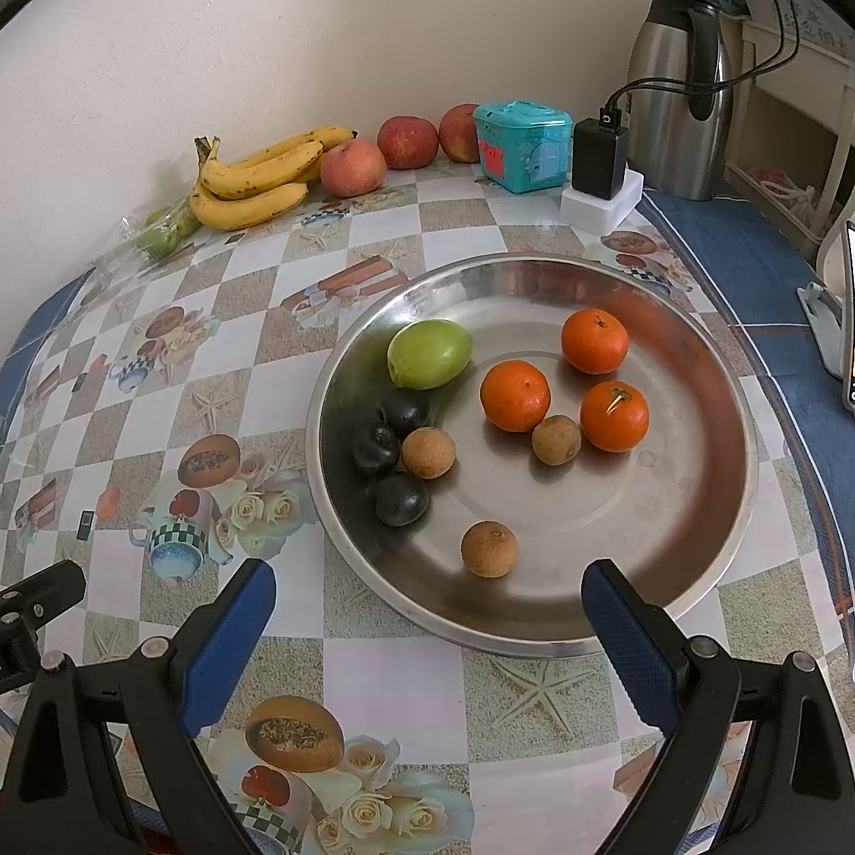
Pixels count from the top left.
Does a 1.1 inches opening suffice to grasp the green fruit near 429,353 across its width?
No
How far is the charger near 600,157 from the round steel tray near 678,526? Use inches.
11.2 inches
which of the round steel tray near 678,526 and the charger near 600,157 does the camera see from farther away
The charger
